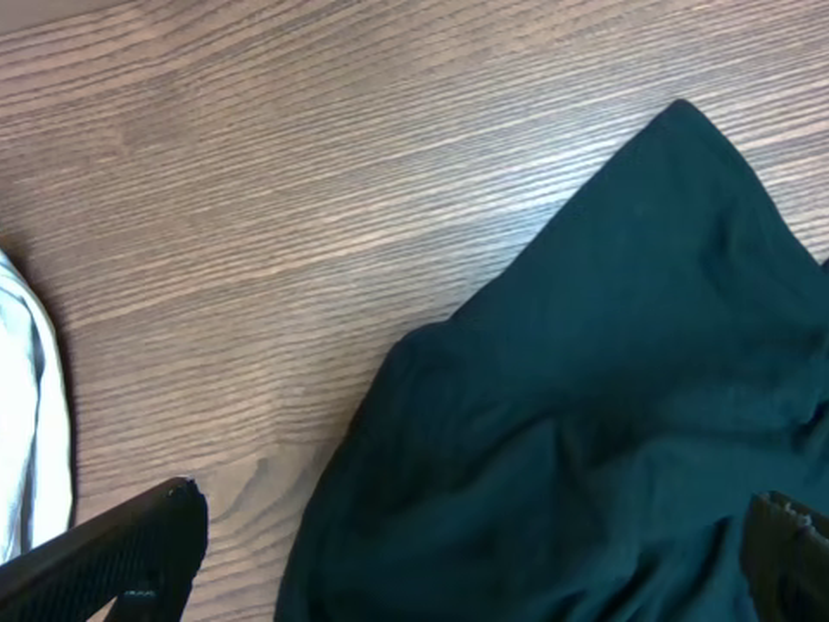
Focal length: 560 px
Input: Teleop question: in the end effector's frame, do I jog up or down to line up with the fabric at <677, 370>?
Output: It's down.
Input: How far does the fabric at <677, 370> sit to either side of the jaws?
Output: My estimate is 9.8 cm right.
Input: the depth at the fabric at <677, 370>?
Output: It's about 27.4 cm away.
